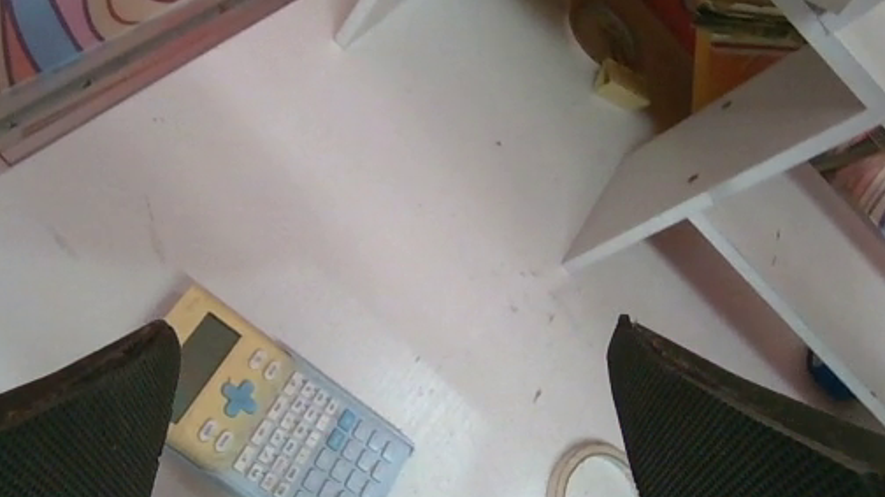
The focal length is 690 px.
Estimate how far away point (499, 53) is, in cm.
59.8
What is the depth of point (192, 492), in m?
0.356
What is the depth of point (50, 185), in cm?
37.7
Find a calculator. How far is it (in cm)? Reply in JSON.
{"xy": [257, 418], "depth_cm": 37.0}
